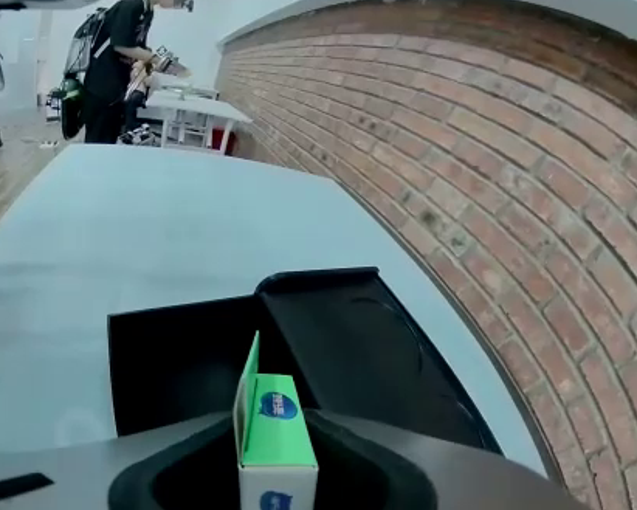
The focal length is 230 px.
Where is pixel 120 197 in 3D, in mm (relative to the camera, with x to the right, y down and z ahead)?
(-292, -99, 279)

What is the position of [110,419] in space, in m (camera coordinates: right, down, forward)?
(-0.140, 0.109, 0.096)

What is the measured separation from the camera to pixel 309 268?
33.2 centimetres

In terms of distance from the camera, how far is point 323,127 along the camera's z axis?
0.90 metres

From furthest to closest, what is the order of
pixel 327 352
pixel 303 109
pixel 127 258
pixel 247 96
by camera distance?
pixel 247 96, pixel 303 109, pixel 127 258, pixel 327 352

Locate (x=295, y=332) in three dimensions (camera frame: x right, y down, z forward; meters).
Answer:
(-0.015, 0.051, 0.148)

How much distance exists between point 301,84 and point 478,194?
989 millimetres

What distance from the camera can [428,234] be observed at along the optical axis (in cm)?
55.8

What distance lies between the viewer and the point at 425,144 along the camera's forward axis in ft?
1.88

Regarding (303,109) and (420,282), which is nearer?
(420,282)

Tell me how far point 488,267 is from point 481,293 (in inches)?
2.19

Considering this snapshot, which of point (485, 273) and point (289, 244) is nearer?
point (289, 244)

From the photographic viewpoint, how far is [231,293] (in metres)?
0.24

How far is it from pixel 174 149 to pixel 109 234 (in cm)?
37.5

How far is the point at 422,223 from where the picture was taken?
1.885 ft

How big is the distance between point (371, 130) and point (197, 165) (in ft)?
1.72

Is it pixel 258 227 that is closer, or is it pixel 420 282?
pixel 258 227

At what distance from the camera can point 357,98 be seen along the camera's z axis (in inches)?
29.97

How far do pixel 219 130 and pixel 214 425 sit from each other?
214.4 centimetres

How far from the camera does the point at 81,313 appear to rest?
0.451 ft

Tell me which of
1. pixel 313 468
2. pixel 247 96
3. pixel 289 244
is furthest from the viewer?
pixel 247 96

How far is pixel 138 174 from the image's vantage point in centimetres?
34.8

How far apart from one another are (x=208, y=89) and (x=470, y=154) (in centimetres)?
339.2
